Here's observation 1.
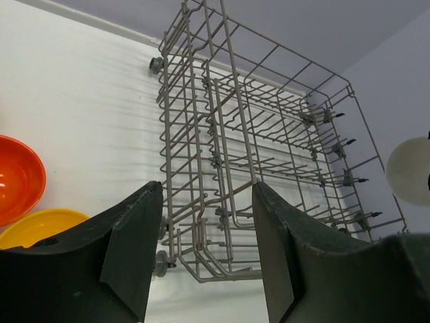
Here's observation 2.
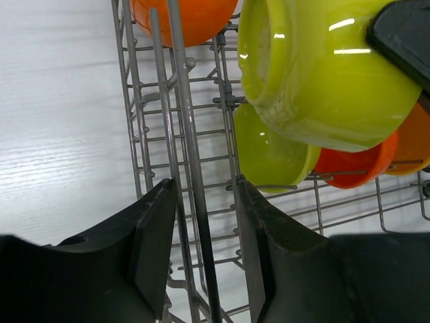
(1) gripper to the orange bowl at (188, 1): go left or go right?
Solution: left
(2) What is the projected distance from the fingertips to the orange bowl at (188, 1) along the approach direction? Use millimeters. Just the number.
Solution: 179
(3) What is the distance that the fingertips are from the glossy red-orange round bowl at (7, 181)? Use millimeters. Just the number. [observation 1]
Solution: 314
